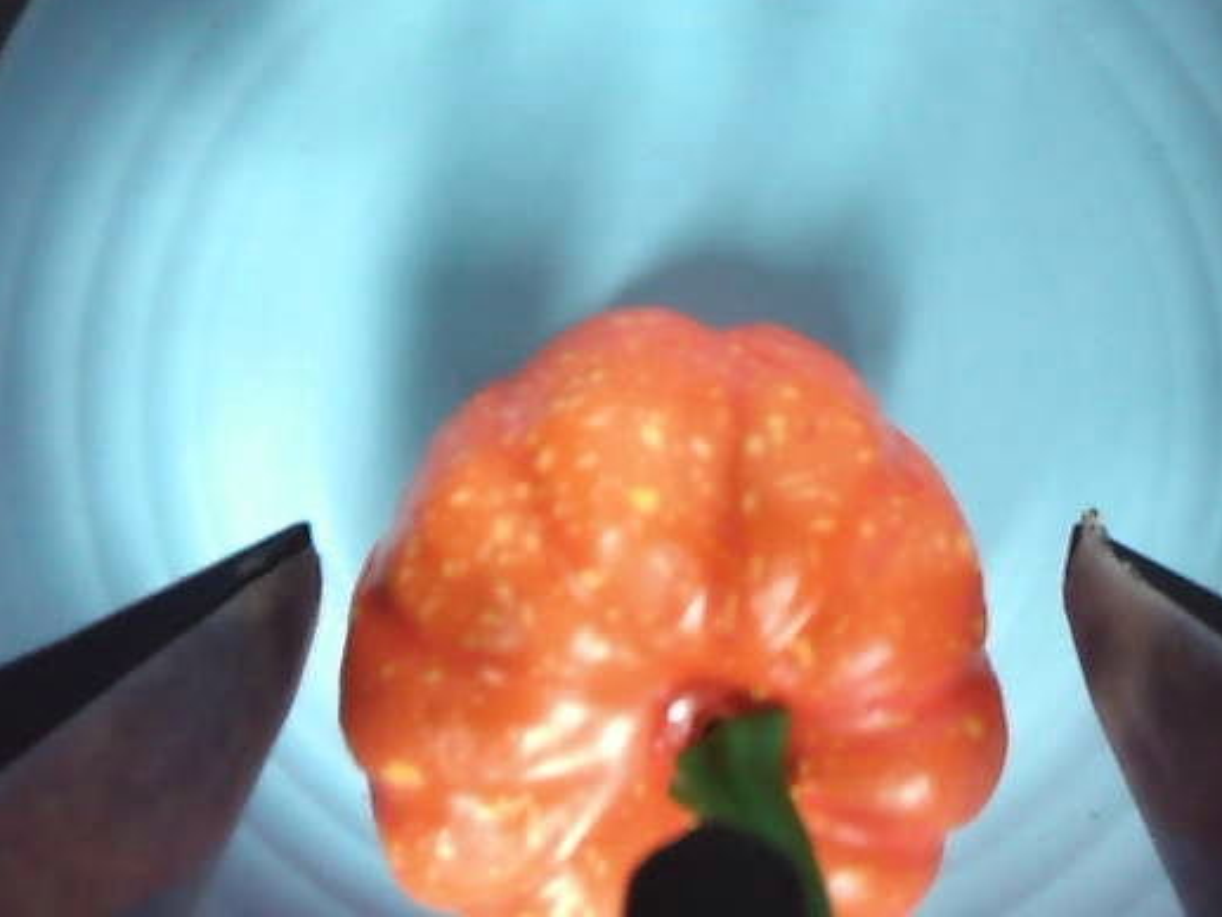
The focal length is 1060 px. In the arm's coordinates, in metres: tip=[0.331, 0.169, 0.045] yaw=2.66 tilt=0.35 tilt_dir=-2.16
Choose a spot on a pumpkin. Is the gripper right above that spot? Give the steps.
Pumpkin: pixel (679, 589)
Where the gripper would land: (696, 552)
Gap right in the image ≈ -0.003 m
Gap up in the image ≈ 0.002 m
Image right, in the arm's axes = (cos(yaw), sin(yaw)) = (cos(2.66), sin(2.66)) = (-0.886, 0.463)
Image up, in the arm's axes = (-sin(yaw), cos(yaw)) = (-0.463, -0.886)
Move = gap right × image right + gap up × image up = -0.003 × (-0.886, 0.463) + 0.002 × (-0.463, -0.886) = (0.002, -0.003) m
Target = tip + move = (0.331, 0.169) + (0.002, -0.003) = (0.333, 0.166) m
Distance to move = √(0.002² + (-0.003)²) = 0.004 m
Lined up (within 0.02 m)? 0.004 < 0.02, so yes
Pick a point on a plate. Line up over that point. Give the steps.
Plate: pixel (679, 67)
Where the gripper would land: (696, 552)
Gap right in the image ≈ -0.003 m
Gap up in the image ≈ 0.068 m
Image right, in the arm's axes = (cos(yaw), sin(yaw)) = (cos(2.66), sin(2.66)) = (-0.886, 0.463)
Image up, in the arm's axes = (-sin(yaw), cos(yaw)) = (-0.463, -0.886)
Move = gap right × image right + gap up × image up = -0.003 × (-0.886, 0.463) + 0.068 × (-0.463, -0.886) = (-0.029, -0.062) m
Target = tip + move = (0.331, 0.169) + (-0.029, -0.062) = (0.302, 0.107) m
Distance to move = √((-0.029)² + (-0.062)²) = 0.068 m
Lined up already (within 0.02 m)? 0.068 ≥ 0.02, so no
